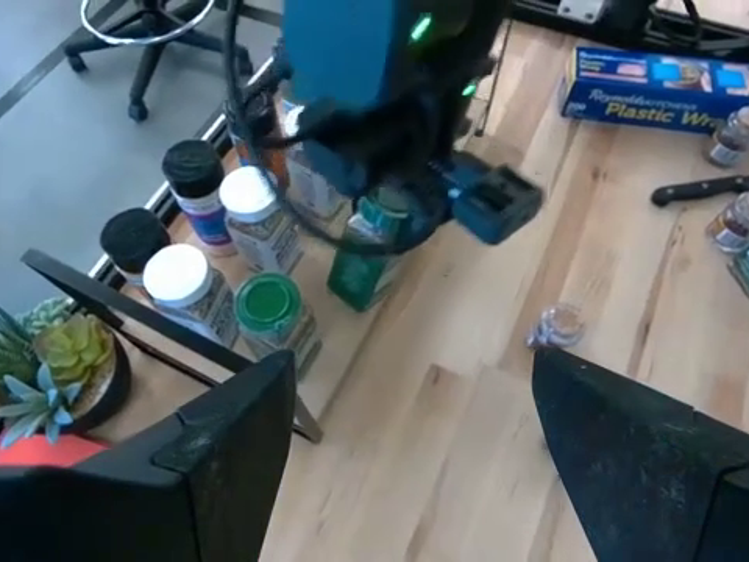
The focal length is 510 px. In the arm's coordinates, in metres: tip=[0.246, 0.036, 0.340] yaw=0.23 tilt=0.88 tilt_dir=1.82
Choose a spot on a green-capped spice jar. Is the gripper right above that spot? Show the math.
Green-capped spice jar: at (275, 317)
Spot straight below the gripper: (388, 527)
Gap right in the picture ~ -0.074 m
Gap up in the picture ~ 0.111 m
Picture right, in the arm's axes = (cos(yaw), sin(yaw)) = (cos(0.23), sin(0.23)) = (0.974, 0.228)
Picture up, in the arm's axes = (-sin(yaw), cos(yaw)) = (-0.228, 0.974)
Move = gap right * picture right + gap up * picture up = -0.074 * (0.974, 0.228) + 0.111 * (-0.228, 0.974) = (-0.097, 0.091) m
New position = tip + move = (0.246, 0.036) + (-0.097, 0.091) = (0.149, 0.127) m
Length of the move = sqrt((-0.097)**2 + 0.091**2) = 0.133 m
Lined up (within 0.02 m)? 0.133 >= 0.02, so no
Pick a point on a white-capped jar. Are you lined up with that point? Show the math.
White-capped jar: at (261, 227)
Spot straight below the gripper: (388, 527)
Gap right in the picture ~ -0.096 m
Gap up in the picture ~ 0.197 m
Picture right, in the arm's axes = (cos(yaw), sin(yaw)) = (cos(0.23), sin(0.23)) = (0.974, 0.228)
Picture up, in the arm's axes = (-sin(yaw), cos(yaw)) = (-0.228, 0.974)
Move = gap right * picture right + gap up * picture up = -0.096 * (0.974, 0.228) + 0.197 * (-0.228, 0.974) = (-0.138, 0.170) m
New position = tip + move = (0.246, 0.036) + (-0.138, 0.170) = (0.108, 0.206) m
Length of the move = sqrt((-0.138)**2 + 0.170**2) = 0.219 m
Lined up (within 0.02 m)? 0.219 >= 0.02, so no
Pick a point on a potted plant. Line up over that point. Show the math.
Potted plant: at (46, 353)
Spot straight below the gripper: (388, 527)
Gap right in the picture ~ -0.272 m
Gap up in the picture ~ 0.117 m
Picture right, in the arm's axes = (cos(yaw), sin(yaw)) = (cos(0.23), sin(0.23)) = (0.974, 0.228)
Picture up, in the arm's axes = (-sin(yaw), cos(yaw)) = (-0.228, 0.974)
Move = gap right * picture right + gap up * picture up = -0.272 * (0.974, 0.228) + 0.117 * (-0.228, 0.974) = (-0.292, 0.052) m
New position = tip + move = (0.246, 0.036) + (-0.292, 0.052) = (-0.046, 0.088) m
Length of the move = sqrt((-0.292)**2 + 0.052**2) = 0.297 m
Lined up to begin with (within 0.02 m)? 0.297 >= 0.02, so no
